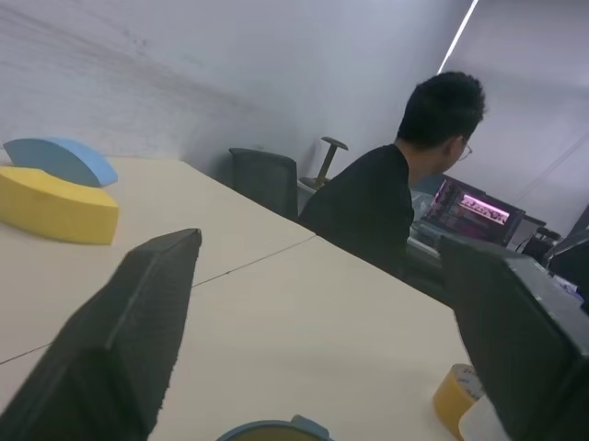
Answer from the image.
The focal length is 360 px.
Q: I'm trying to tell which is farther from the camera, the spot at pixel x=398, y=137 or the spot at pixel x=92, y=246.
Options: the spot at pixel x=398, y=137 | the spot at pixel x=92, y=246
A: the spot at pixel x=398, y=137
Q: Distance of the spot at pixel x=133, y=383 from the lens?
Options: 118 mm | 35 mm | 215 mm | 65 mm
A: 65 mm
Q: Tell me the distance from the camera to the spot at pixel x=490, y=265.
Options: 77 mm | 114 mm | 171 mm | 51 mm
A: 77 mm
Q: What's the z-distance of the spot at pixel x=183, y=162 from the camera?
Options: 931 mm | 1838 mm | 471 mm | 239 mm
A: 931 mm
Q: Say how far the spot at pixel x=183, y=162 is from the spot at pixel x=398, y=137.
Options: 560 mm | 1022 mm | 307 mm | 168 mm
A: 560 mm
